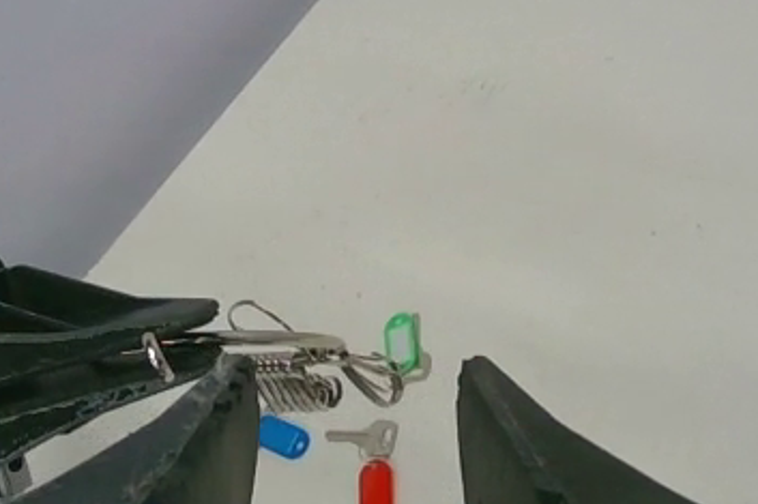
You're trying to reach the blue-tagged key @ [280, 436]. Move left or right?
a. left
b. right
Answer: a
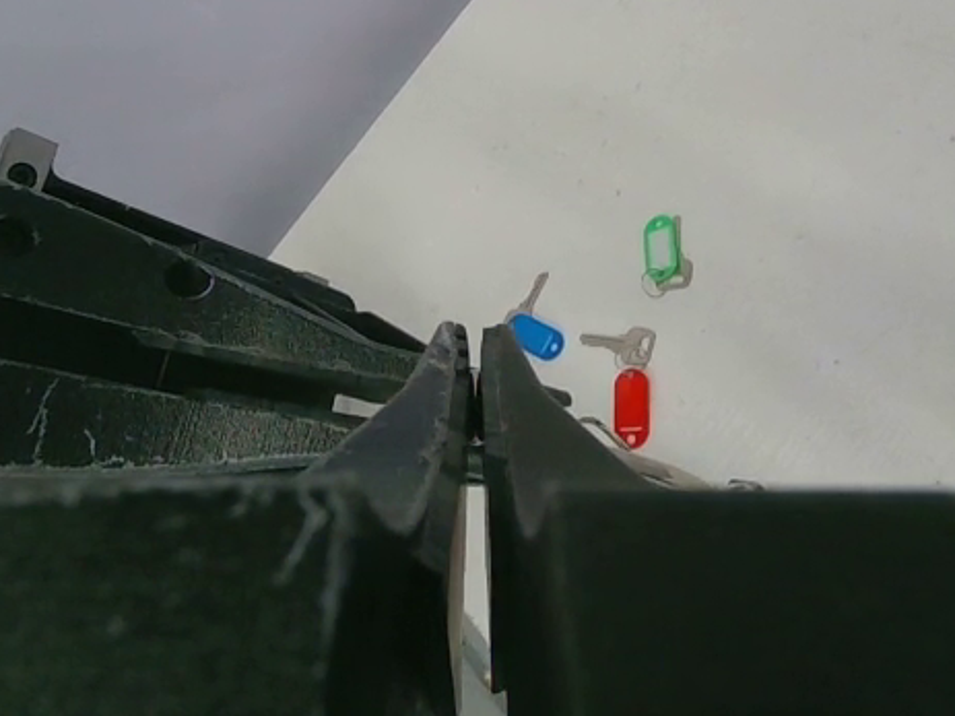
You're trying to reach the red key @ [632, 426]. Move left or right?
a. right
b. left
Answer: a
